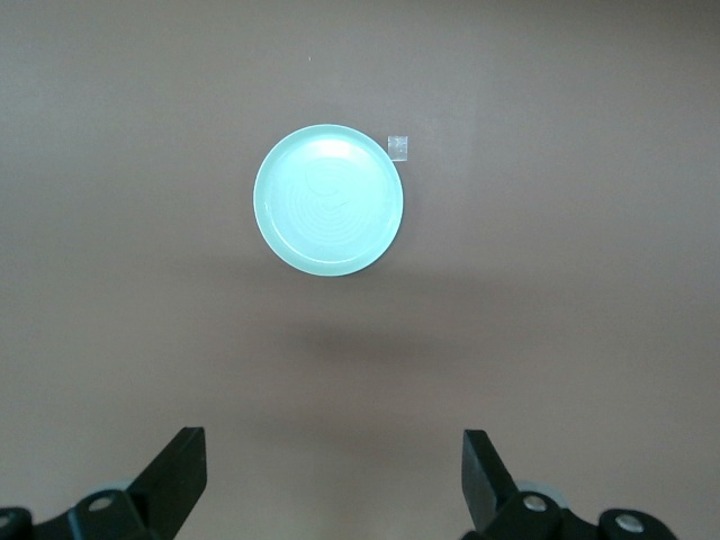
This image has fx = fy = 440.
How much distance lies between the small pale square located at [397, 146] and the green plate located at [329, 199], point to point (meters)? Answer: 0.107
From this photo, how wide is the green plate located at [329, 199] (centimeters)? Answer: 18.6
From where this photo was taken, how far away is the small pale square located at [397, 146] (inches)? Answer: 21.1
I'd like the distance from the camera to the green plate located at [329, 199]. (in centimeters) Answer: 54.9
